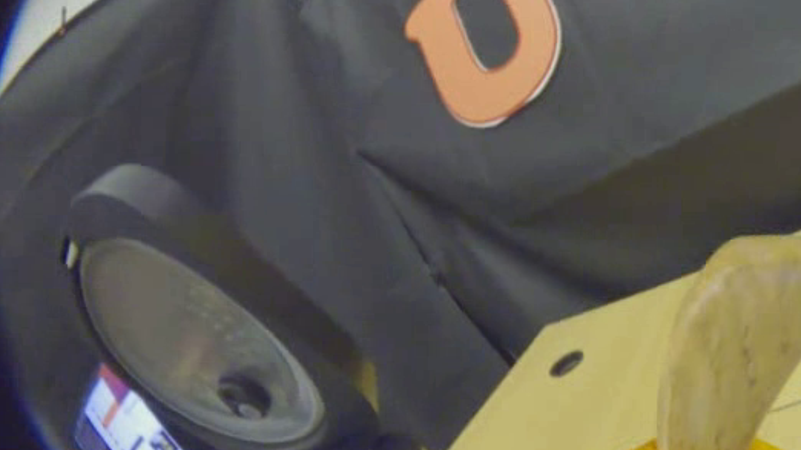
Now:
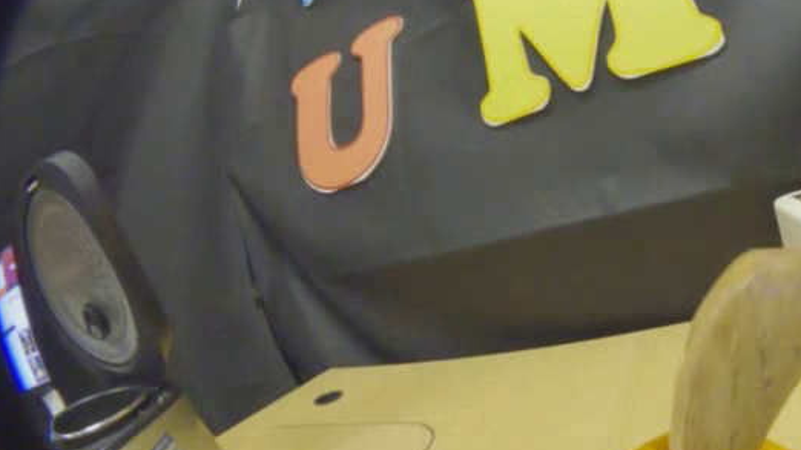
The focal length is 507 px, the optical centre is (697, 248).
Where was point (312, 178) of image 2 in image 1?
[470, 116]
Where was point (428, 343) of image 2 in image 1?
[676, 255]
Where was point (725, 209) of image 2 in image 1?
out of view
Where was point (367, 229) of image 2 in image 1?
[566, 144]
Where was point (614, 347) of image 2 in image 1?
out of view
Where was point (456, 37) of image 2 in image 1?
out of view
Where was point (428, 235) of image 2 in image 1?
[656, 127]
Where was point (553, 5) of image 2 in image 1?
out of view
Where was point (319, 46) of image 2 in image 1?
out of view
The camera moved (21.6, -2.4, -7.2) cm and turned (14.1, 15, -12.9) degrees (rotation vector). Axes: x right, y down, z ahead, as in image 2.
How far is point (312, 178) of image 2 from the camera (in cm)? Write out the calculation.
Match in image 1: (470, 116)
Lens distortion: too large to triangulate
Depth ≈ 73.2 cm
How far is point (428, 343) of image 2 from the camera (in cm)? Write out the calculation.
Match in image 1: (676, 255)
Lens distortion: too large to triangulate
Depth ≈ 75.8 cm
